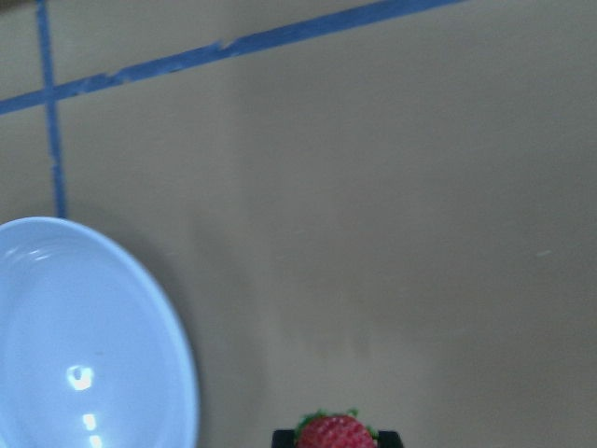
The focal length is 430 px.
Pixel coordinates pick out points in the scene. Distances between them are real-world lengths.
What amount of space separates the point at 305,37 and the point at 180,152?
0.10 metres

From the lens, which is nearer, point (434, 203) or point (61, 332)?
point (434, 203)

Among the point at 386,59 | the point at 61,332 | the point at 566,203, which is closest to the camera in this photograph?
the point at 566,203

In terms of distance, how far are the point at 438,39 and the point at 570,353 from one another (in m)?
0.15

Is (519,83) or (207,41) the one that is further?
(207,41)

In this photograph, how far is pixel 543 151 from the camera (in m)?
0.19

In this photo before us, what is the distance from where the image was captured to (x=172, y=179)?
25.2 cm

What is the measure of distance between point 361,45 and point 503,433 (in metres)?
0.20

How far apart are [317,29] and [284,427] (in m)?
0.21

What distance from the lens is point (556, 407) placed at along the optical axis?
7.53 inches

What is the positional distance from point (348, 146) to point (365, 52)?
0.153 feet

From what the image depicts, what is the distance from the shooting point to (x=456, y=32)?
0.20 meters

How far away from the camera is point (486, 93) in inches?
7.77

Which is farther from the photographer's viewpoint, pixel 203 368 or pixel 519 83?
pixel 203 368

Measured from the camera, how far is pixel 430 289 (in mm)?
208

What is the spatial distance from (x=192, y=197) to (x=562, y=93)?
190mm

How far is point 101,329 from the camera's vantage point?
26.7 cm

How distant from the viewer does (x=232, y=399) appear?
0.781 feet

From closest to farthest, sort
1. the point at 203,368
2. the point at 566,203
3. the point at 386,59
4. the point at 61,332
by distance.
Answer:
the point at 566,203 < the point at 386,59 < the point at 203,368 < the point at 61,332

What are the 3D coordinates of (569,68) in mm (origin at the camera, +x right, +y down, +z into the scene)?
(117, -67, 186)

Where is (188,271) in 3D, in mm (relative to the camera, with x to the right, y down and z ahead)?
(-63, 28, 247)

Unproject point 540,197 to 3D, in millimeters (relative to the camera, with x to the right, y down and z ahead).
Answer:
(107, -11, 191)

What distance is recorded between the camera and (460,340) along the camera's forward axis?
20.4 centimetres
